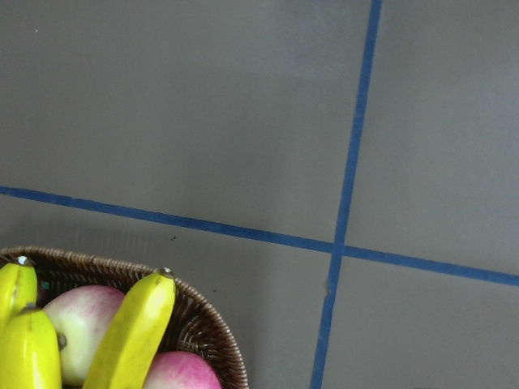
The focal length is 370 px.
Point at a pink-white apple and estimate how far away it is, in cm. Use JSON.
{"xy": [82, 312], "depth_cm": 29.8}
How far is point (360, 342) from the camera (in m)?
0.354
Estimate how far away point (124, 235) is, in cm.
37.4
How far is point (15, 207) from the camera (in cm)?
38.4
